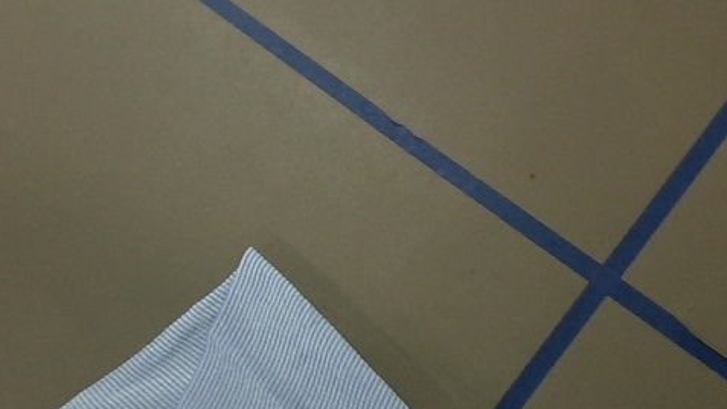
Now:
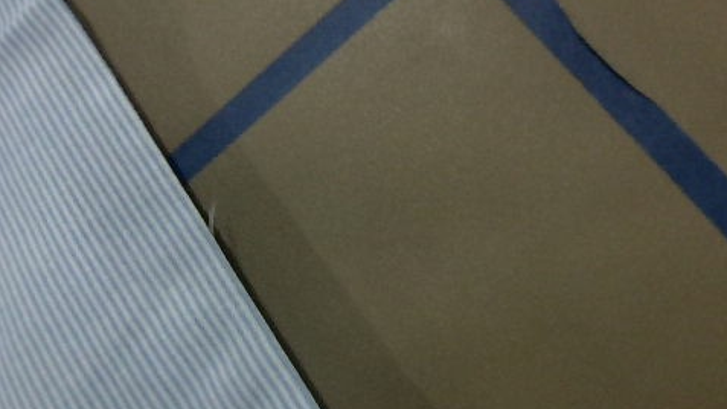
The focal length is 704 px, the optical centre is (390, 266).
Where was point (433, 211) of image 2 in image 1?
out of view
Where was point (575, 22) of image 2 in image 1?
[691, 330]
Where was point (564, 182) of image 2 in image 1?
out of view
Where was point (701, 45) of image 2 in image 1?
out of view
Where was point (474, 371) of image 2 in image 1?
out of view
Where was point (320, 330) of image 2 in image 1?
out of view
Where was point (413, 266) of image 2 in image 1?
out of view
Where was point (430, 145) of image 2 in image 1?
out of view
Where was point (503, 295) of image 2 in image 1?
out of view
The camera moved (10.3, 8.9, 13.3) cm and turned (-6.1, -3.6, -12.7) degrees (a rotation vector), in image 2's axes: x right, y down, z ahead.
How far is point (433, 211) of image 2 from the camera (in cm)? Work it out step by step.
Match in image 1: out of view, so can't triangulate
Depth by eye ≈ 18.1 cm
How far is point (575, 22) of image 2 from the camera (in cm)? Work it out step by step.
Match in image 1: (691, 330)
Lens distortion: small
Without the rotation = (691, 330) rotated by (6.1, 3.6, 12.7) degrees = (728, 327)
Disparity in y = 327 - 22 = 305 px
Pixels from centre = 327 - 266 = 61 px
Depth = (focal length · move down - pixels from centre · move ahead) / disparity = (704 · 8.9 - 61 · 13.3) / 305 = (6265.6 - 811.3) / 305 = 5454.3 / 305 = 17.9 cm
